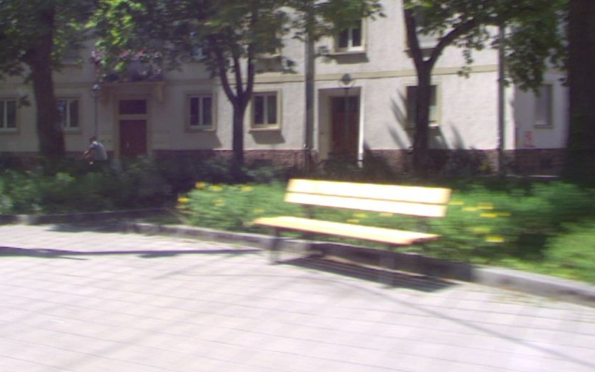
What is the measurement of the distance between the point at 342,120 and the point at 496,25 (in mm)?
8993

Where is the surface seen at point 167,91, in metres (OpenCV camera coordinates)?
(-5.90, -4.10, 31.46)

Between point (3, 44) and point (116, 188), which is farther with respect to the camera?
point (3, 44)

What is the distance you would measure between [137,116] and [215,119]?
370cm

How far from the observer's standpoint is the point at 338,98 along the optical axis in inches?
1200

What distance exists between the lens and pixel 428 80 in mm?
24286

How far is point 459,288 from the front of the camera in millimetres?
6589

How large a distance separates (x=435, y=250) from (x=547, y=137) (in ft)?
75.7

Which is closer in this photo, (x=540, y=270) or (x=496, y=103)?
(x=540, y=270)

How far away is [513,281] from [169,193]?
7.83 m

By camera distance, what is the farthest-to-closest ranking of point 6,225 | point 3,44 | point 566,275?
point 3,44 > point 6,225 > point 566,275

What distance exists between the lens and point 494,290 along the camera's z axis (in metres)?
6.46

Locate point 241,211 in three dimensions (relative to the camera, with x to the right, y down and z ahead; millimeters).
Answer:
(-740, 313, 9039)

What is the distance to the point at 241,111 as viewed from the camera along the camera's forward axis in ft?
89.1

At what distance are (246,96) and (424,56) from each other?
7196mm

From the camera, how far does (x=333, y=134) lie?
30.6 meters

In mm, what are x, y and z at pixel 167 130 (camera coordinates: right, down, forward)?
(-5907, -2426, 31558)

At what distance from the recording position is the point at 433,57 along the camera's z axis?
2416 cm

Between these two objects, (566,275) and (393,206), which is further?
(393,206)

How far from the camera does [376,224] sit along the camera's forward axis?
775 cm

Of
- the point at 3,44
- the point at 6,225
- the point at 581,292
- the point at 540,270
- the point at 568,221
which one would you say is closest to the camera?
the point at 581,292

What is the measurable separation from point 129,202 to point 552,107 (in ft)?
69.3

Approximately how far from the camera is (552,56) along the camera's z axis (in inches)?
924
